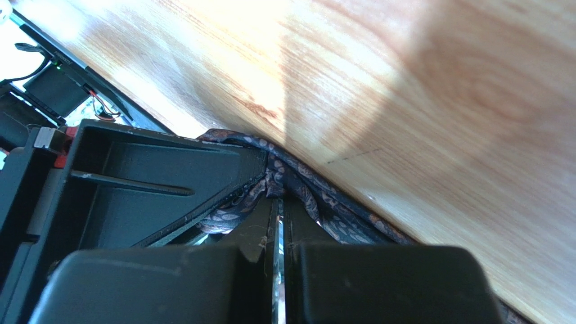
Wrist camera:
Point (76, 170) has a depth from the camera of 11.8 cm.
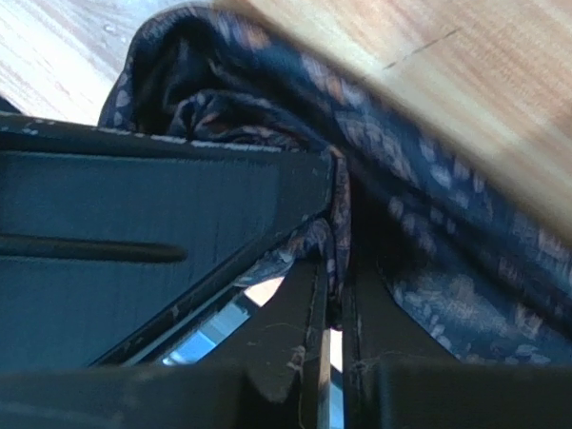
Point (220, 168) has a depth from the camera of 12.9 cm.
